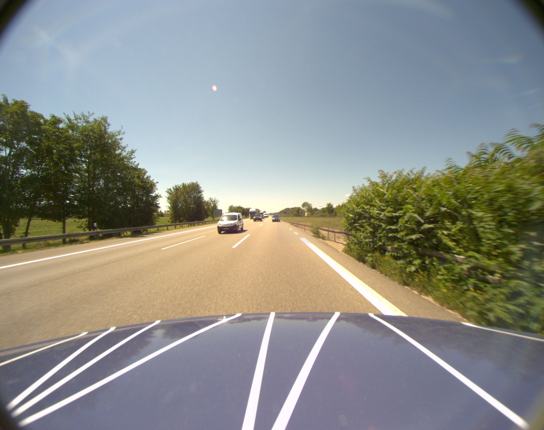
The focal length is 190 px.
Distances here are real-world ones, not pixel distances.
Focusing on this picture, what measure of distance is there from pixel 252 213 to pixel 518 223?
235 ft

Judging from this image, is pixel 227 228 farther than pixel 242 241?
Yes

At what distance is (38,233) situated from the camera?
3326 cm

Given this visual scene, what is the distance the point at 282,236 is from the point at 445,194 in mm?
10592

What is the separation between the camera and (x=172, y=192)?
121ft

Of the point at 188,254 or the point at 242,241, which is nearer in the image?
the point at 188,254

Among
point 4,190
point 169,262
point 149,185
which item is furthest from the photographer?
point 149,185

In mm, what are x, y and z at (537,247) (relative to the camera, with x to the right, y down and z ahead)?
(3237, 365, 2335)

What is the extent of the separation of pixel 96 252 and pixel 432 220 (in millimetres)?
13753

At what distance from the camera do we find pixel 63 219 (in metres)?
15.8

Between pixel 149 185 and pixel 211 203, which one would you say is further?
pixel 211 203

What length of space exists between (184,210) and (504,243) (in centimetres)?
4189

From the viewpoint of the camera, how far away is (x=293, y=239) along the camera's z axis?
11881 mm

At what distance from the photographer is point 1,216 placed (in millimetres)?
13778

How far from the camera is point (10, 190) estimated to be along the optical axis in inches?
563

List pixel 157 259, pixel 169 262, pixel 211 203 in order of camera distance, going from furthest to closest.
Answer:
pixel 211 203 → pixel 157 259 → pixel 169 262

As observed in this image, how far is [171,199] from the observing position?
3068 cm

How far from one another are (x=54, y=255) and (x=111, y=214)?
13.0 m

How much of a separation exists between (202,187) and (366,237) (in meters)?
43.1

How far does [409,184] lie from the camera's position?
468 cm

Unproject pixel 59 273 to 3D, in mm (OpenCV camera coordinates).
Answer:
(-6756, 1790, 6039)

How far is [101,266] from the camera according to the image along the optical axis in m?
6.81

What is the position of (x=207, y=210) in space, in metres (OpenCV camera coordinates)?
(-18.70, -1.85, 54.21)
